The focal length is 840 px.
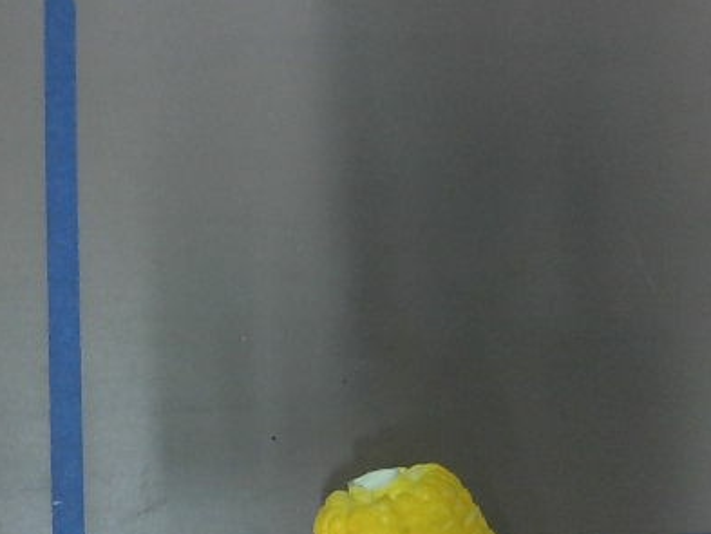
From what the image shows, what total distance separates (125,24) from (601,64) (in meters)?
0.16

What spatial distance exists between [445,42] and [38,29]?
5.19 inches

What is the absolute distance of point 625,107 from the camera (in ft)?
0.96

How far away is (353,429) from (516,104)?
0.12 m

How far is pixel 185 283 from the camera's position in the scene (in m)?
0.27

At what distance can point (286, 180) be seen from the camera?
0.27 meters

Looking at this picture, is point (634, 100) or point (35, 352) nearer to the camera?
point (35, 352)

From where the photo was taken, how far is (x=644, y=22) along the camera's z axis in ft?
0.97

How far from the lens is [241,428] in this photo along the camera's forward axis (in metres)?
0.27

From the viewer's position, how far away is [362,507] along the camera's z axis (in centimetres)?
22.9

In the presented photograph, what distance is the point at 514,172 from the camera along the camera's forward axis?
28.5 centimetres

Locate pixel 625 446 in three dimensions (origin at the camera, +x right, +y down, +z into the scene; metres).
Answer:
(0.089, 0.059, 0.281)

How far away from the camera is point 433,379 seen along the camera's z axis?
27.5 centimetres

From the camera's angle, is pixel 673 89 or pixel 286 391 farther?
pixel 673 89

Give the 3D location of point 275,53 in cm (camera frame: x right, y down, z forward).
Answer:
(-2.6, -6.9, 27.8)

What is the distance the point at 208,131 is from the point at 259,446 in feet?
0.34

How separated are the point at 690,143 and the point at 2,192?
0.743 ft

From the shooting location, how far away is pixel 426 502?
8.96 inches

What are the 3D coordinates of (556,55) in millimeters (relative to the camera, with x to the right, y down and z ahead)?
(66, -70, 291)

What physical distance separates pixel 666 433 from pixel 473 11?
154 mm
